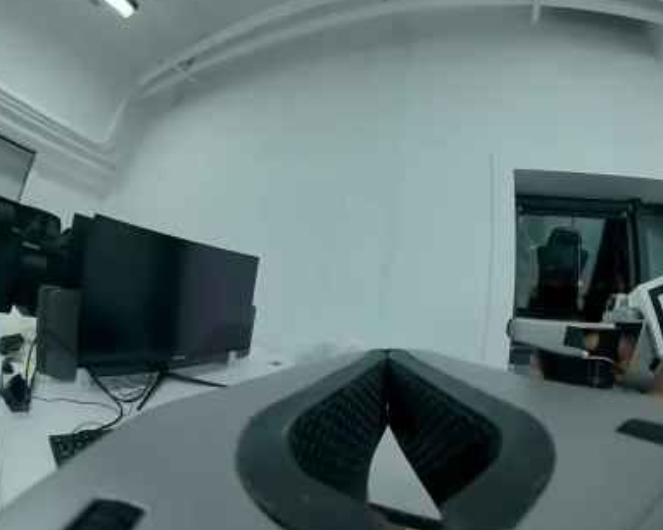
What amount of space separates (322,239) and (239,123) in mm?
1372

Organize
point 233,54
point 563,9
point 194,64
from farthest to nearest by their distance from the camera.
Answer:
1. point 194,64
2. point 233,54
3. point 563,9

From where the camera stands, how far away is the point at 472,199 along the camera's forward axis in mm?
1067

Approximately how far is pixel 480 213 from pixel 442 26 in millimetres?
1458

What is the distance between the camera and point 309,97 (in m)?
1.655

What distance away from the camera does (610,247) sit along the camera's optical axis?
0.981 metres

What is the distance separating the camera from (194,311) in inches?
32.81

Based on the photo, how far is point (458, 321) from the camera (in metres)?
1.044

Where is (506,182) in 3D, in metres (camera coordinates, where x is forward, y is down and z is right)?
(0.968, -0.366, 0.791)

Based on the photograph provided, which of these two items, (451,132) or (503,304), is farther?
(451,132)

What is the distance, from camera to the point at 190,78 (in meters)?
2.131

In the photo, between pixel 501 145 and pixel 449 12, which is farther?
pixel 449 12

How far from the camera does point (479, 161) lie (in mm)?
1066

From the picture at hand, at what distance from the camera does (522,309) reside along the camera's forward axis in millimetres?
1223

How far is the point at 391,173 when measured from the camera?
128.0cm

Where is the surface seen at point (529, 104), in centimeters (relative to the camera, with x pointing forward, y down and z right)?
(95.6, -84.3, 102.7)

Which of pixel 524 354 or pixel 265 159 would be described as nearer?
pixel 524 354

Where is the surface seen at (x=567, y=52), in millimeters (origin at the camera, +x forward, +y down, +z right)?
(840, -1278, 1389)

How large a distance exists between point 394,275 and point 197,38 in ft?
10.636

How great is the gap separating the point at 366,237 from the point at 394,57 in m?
1.276

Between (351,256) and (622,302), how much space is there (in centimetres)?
118.3

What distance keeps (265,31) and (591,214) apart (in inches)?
102.96

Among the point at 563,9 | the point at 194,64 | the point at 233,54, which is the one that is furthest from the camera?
the point at 194,64
